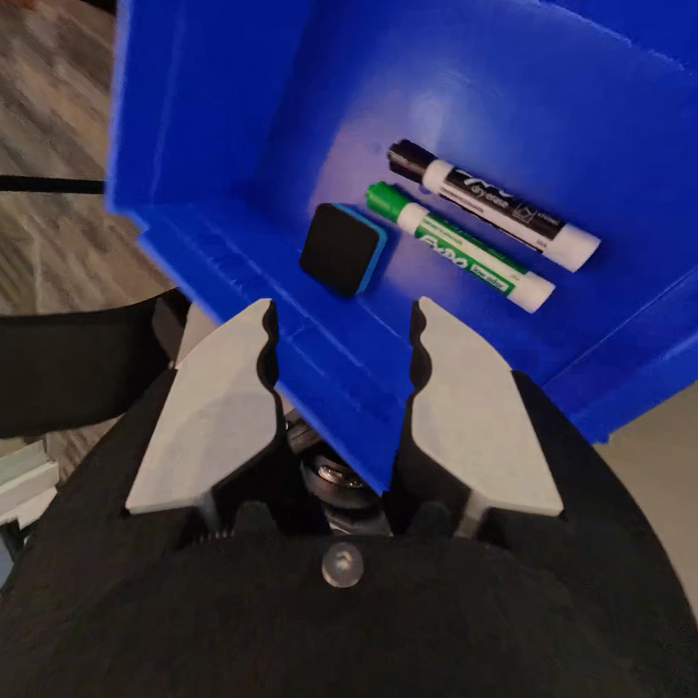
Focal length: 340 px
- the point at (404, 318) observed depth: 24.1 cm
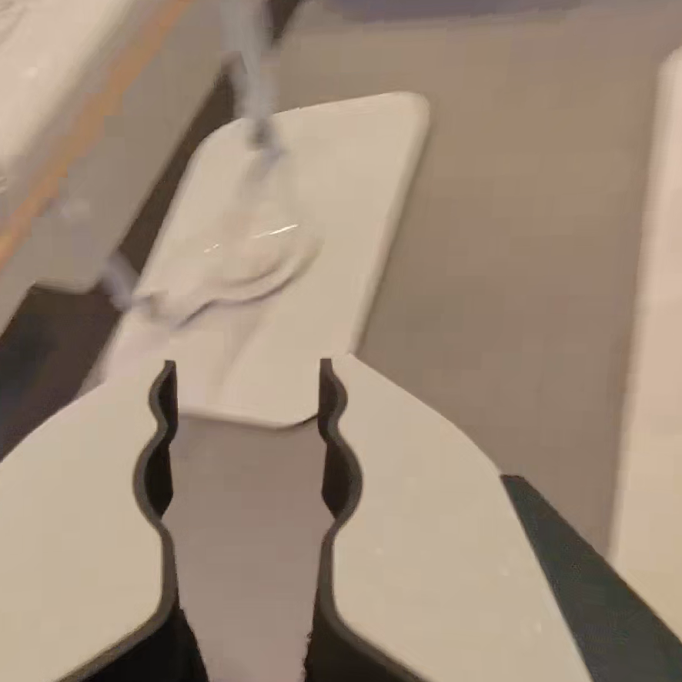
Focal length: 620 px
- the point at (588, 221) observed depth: 31.9 cm
